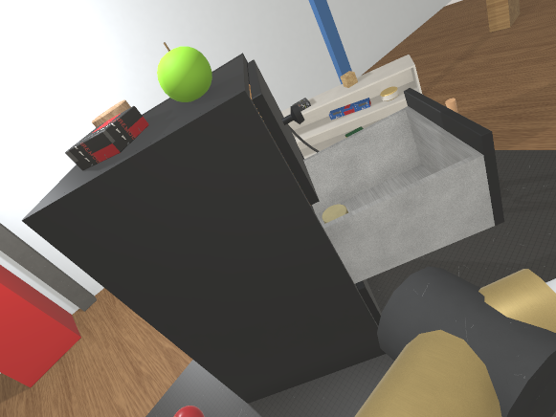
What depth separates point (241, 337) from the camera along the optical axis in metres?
0.507

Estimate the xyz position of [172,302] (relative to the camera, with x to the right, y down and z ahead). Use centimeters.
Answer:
(-14.8, 13.2, 45.1)

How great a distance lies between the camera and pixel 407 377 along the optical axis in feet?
0.701

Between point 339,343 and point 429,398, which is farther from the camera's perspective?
point 339,343

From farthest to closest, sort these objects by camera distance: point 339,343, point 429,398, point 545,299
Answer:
point 339,343, point 545,299, point 429,398

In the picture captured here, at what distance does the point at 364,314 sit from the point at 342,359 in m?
0.119

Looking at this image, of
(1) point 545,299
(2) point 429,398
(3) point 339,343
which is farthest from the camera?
(3) point 339,343

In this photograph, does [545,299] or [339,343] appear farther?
[339,343]

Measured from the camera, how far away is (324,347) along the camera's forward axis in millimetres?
543

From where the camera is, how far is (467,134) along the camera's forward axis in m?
0.407

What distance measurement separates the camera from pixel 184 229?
1.263 ft

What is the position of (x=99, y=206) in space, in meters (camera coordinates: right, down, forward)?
(-0.200, -0.002, 0.357)

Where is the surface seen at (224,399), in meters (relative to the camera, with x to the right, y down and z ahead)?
(-0.109, 0.385, 0.649)

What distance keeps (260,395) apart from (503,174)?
0.705 metres

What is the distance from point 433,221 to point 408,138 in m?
0.209

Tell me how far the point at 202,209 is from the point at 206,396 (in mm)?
499

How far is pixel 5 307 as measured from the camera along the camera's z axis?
80.42 inches

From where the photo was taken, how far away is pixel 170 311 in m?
0.460

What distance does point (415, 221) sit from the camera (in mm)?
438

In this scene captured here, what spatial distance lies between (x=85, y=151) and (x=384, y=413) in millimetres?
401

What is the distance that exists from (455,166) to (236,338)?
39.4 centimetres

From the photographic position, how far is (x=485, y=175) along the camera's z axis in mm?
409
